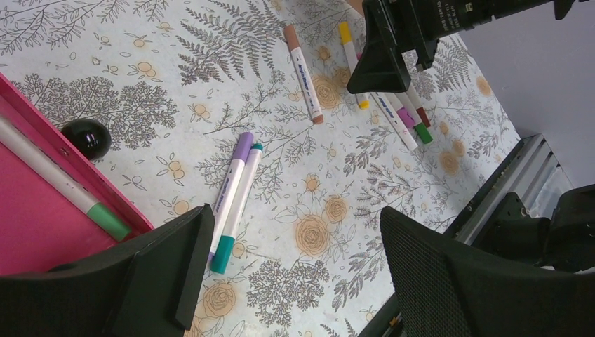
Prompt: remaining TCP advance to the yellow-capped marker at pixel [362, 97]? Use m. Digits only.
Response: 0.240

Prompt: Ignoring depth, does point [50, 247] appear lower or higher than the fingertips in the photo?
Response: lower

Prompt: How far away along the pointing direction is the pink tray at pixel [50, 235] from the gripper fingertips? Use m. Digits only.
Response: 0.014

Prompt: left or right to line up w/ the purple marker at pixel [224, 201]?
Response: left

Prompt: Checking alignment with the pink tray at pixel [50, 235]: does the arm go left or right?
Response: left

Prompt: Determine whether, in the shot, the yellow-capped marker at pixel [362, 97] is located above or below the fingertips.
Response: above

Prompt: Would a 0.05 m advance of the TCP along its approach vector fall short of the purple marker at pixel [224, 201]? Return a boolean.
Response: true

